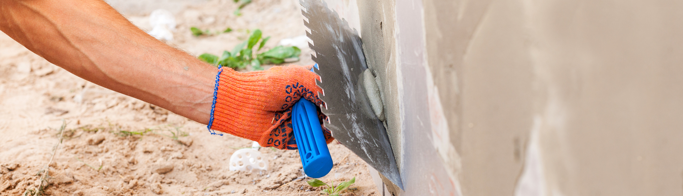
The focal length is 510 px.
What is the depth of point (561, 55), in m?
0.295
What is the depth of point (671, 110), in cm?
27.0
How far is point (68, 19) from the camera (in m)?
0.595
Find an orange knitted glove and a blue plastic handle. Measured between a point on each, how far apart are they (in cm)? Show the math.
Orange knitted glove: at (264, 103), depth: about 61.9 cm
Blue plastic handle: at (311, 139), depth: about 56.6 cm
Offset in the image plane: about 7.3 cm
Depth offset = 61.9 - 56.6 = 5.3 cm
Distance = sqrt(offset in the image plane^2 + depth offset^2) = sqrt(7.3^2 + 5.3^2) = 9.0 cm
